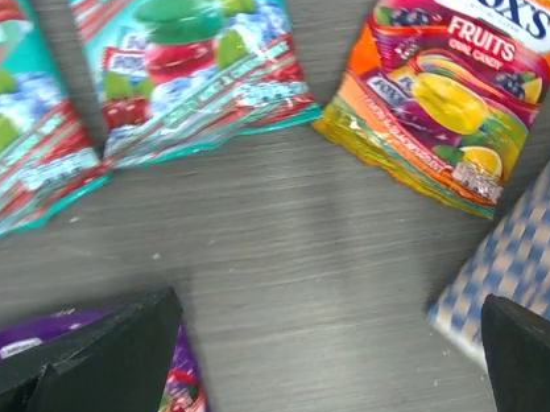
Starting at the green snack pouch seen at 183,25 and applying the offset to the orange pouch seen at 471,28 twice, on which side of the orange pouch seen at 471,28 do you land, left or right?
Right
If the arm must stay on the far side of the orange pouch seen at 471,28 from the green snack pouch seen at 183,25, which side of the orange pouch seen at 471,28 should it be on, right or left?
Right
